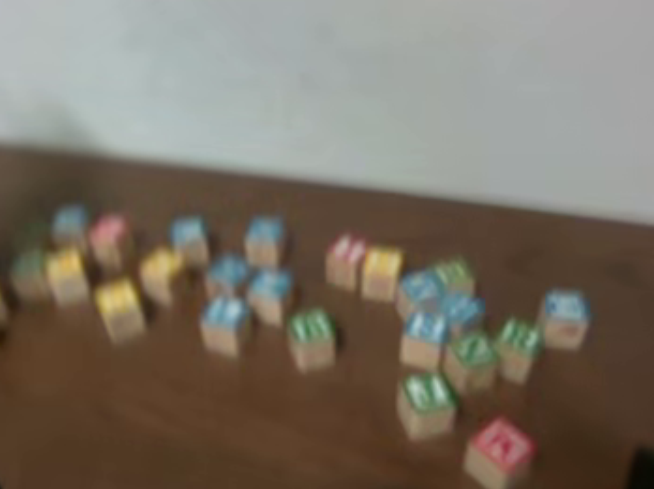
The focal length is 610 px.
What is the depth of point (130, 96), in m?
0.69
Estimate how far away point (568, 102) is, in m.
0.55
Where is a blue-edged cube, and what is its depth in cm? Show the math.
Location: (564, 306)
Endpoints: (560, 347), (568, 291)
Span in the image = √((568 - 560)² + (347 - 291)²) = 57 px
Real span ≈ 4.4 cm
Depth = focal length · real span / span in the image = 610 · 4.4 / 57 = 47.1 cm
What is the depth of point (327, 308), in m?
0.53
